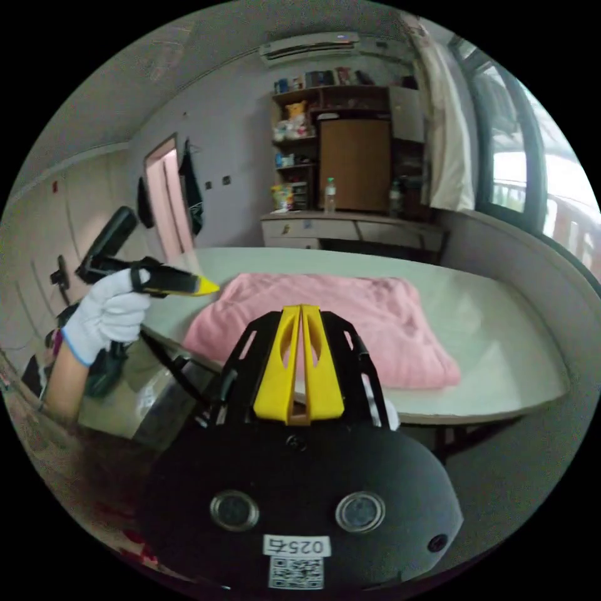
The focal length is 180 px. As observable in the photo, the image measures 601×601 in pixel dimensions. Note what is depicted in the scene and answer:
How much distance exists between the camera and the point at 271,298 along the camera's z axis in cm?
26.2

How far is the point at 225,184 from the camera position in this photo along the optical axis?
1.33 meters

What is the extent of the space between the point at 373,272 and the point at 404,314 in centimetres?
13.3

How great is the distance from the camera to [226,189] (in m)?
1.36

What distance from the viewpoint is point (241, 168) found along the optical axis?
1.22 m

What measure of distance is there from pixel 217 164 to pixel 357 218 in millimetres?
1434

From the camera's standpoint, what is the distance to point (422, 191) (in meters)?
0.72

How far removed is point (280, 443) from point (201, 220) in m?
2.09

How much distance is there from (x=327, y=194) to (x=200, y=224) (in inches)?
56.37

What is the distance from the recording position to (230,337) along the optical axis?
19.9 cm

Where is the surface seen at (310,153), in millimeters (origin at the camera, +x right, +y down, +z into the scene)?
(55, -1109, 997)

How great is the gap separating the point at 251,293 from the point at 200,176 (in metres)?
1.91

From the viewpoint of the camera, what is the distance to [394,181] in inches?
31.86

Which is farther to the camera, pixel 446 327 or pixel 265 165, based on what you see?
pixel 265 165

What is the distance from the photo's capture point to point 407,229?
80.6 cm

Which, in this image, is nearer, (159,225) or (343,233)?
(343,233)

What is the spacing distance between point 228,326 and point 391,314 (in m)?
0.22

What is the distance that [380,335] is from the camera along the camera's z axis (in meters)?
0.20

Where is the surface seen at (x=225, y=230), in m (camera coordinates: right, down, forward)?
(-0.792, -0.774, 1.598)

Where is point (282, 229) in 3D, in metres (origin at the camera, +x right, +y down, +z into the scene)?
(-0.131, -0.475, 1.029)

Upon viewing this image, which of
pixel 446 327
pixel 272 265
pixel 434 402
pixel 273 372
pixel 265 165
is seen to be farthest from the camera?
pixel 265 165

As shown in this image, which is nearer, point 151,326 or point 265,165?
point 151,326

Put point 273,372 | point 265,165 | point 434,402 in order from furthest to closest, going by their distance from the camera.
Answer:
point 265,165, point 434,402, point 273,372
